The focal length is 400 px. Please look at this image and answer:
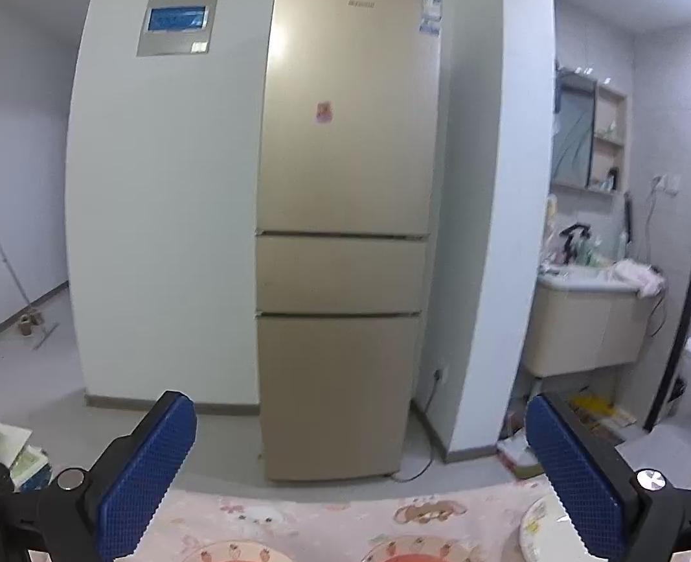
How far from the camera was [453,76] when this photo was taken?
1.571 metres

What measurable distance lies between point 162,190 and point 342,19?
1002 mm

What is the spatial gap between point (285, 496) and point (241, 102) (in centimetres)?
155.9

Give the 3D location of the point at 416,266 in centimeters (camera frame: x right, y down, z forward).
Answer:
(22.0, -4.6, 122.9)

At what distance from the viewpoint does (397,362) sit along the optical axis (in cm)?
129.9

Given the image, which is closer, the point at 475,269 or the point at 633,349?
the point at 475,269

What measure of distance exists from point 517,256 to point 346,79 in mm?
858

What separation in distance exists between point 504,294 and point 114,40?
194.6 cm

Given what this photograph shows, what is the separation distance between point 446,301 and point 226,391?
1105 mm

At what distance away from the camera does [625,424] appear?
176.3 centimetres

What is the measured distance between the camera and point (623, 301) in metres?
1.511

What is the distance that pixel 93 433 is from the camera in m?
1.476

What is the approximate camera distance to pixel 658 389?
5.326 feet

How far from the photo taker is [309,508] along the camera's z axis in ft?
1.469

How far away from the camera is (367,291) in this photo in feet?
4.006

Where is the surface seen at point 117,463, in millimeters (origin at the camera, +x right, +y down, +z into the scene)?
(-52, 41, 73)

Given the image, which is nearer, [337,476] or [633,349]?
[337,476]

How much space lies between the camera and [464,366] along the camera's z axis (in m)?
1.484

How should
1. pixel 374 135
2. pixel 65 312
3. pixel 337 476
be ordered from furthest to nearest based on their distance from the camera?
1. pixel 65 312
2. pixel 337 476
3. pixel 374 135

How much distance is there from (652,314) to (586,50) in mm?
1473

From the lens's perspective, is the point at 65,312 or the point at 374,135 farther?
the point at 65,312

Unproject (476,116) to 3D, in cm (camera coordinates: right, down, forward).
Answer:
(50.4, -63.7, 138.8)

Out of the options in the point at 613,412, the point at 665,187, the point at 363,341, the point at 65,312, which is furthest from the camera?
the point at 65,312
